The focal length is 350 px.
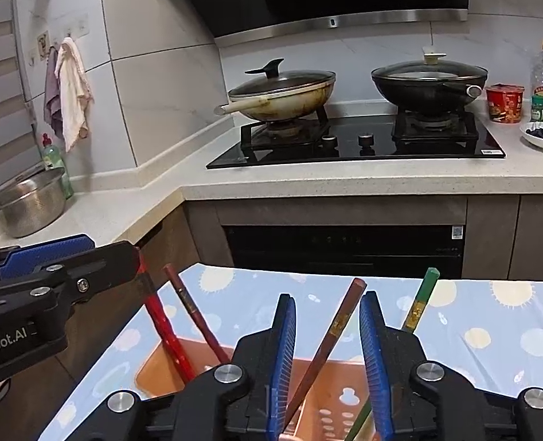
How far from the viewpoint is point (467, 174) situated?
63.3 centimetres

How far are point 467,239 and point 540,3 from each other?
0.913 meters

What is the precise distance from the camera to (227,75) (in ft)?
4.353

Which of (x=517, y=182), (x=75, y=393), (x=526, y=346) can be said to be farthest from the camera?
(x=517, y=182)

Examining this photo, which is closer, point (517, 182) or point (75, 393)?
point (75, 393)

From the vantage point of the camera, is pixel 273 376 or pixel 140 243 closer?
pixel 273 376

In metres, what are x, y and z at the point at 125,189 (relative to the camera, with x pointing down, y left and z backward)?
(-0.087, 0.424, -0.967)

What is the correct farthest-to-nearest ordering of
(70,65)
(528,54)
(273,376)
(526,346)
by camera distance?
1. (528,54)
2. (70,65)
3. (526,346)
4. (273,376)

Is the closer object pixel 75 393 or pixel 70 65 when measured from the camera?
pixel 75 393

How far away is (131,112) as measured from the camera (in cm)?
89.3

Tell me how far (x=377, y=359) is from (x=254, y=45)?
1.336m

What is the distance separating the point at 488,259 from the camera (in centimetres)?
70.9

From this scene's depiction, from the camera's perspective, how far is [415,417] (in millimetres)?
66

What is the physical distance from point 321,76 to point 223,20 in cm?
48.0

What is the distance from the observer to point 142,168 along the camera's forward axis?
3.092 feet

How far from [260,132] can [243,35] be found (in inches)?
16.27

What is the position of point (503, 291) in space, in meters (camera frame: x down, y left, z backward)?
(0.101, -0.318, -0.411)

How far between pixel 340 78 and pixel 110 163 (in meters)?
0.823

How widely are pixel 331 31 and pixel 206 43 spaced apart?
0.461 meters

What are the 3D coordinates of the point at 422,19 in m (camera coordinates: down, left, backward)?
(-0.658, -0.464, -0.943)

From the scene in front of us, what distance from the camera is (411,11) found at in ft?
3.049

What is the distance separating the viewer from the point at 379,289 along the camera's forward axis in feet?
1.556

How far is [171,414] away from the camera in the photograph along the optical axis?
0.075 meters
